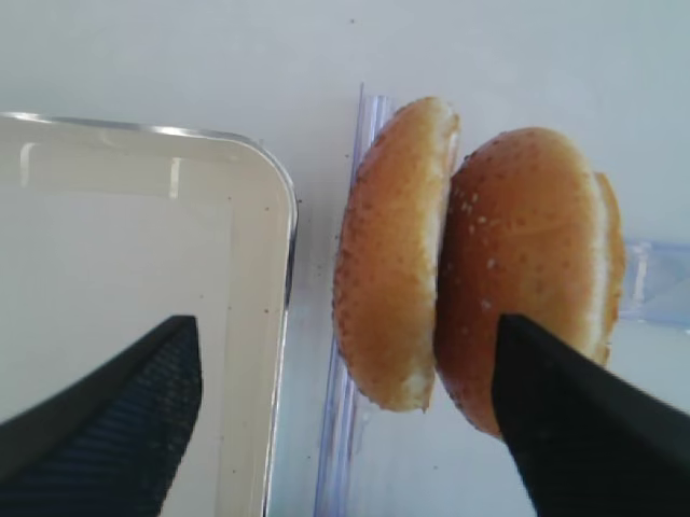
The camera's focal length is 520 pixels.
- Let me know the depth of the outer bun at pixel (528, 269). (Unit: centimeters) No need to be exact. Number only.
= 13
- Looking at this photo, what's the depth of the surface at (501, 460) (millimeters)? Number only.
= 228
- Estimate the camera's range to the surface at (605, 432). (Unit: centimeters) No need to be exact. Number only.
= 7
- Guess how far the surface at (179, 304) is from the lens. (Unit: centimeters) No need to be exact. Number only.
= 22
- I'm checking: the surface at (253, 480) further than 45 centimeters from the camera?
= No
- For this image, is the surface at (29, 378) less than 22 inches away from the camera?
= Yes
